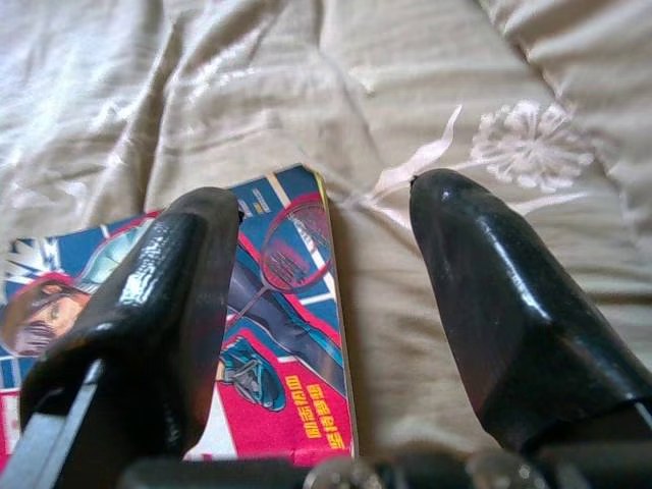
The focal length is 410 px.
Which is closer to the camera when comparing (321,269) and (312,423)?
(312,423)

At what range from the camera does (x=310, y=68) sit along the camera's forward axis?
305 millimetres

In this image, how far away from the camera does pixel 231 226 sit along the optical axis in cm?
9.2

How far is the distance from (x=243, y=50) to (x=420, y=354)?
27.4cm

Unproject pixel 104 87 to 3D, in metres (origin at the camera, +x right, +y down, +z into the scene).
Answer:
(-0.185, -0.132, 0.344)

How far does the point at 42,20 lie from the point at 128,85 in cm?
18.6

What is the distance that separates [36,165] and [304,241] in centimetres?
24.3

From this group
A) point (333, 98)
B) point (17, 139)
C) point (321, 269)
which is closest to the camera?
point (321, 269)

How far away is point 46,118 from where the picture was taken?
0.341 m

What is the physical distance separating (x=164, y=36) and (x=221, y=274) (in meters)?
0.364

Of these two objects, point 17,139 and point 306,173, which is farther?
point 17,139

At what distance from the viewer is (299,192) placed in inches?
8.72

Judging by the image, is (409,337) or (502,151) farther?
(502,151)

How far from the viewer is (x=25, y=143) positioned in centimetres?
33.2

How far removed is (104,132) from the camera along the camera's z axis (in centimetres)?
31.4

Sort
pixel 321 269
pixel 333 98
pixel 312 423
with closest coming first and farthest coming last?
pixel 312 423, pixel 321 269, pixel 333 98

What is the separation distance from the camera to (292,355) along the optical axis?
19.3 centimetres

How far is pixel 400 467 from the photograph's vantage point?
48 mm

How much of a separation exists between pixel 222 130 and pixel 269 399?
0.629ft

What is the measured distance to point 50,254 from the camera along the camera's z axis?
263 mm

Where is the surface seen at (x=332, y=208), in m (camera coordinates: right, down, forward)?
(0.007, -0.020, 0.241)

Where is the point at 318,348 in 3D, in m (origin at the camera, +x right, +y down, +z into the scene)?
(-0.001, 0.050, 0.191)

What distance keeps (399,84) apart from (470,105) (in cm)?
5.2
